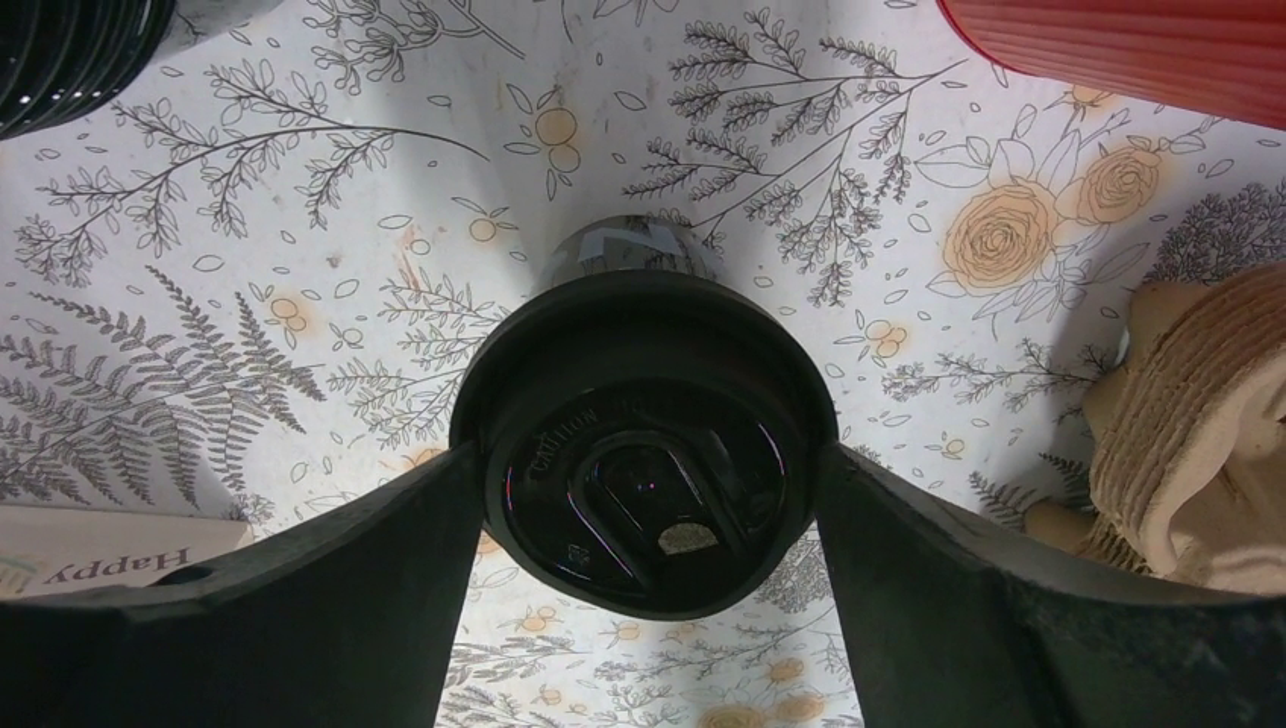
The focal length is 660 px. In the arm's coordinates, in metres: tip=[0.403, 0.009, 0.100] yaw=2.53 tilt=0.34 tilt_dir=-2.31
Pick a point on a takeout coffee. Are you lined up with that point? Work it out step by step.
Takeout coffee: at (645, 440)
Where the gripper would land: (645, 452)
Gap right in the picture ≈ 0.000 m
Gap up in the picture ≈ 0.011 m
Picture right, in the arm's axes = (cos(yaw), sin(yaw)) = (cos(2.53), sin(2.53)) = (-0.819, 0.574)
Picture up, in the arm's axes = (-sin(yaw), cos(yaw)) = (-0.574, -0.819)
Move = gap right × picture right + gap up × picture up = 0.000 × (-0.819, 0.574) + 0.011 × (-0.574, -0.819) = (-0.006, -0.009) m
Target = tip + move = (0.403, 0.009) + (-0.006, -0.009) = (0.397, 0.000) m
Distance to move = √((-0.006)² + (-0.009)²) = 0.011 m
Lined up (within 0.02 m)? 0.011 < 0.02, so yes
